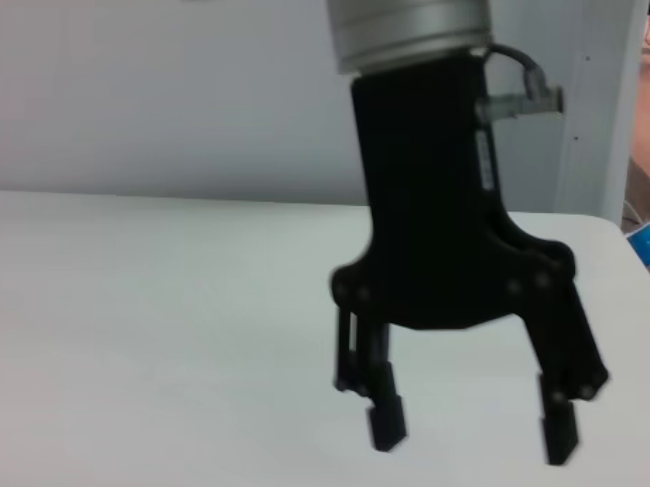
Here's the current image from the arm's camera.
Give me the range from the camera to the surface at column 0, row 170. [mm] Leave out the unit.
797
Give me the range from the camera to the surface at column 348, row 109. [mm] Leave out the unit.
774
Give me the range from the camera to the surface at column 394, row 59. [mm] Leave out the unit.
274
